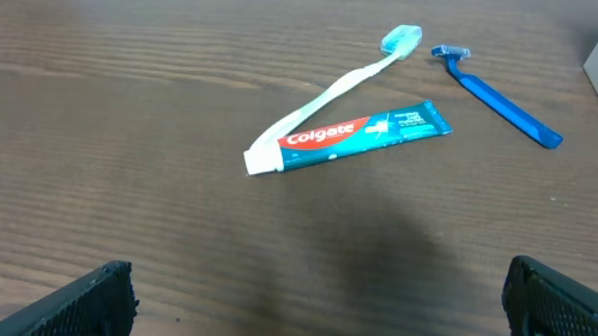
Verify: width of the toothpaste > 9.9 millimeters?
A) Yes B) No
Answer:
A
